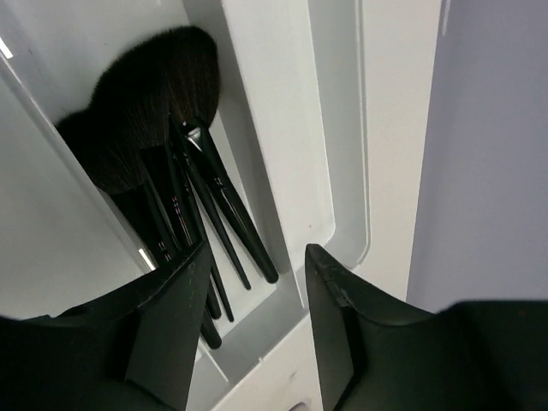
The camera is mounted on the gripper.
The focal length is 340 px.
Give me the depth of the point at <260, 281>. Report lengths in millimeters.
271 millimeters.

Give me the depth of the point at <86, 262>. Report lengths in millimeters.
167 millimeters.

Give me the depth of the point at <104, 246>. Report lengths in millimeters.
170 millimeters.

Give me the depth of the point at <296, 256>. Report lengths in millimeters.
292 millimeters.

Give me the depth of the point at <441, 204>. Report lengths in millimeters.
472 millimeters.

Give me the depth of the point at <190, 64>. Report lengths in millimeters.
151 millimeters.

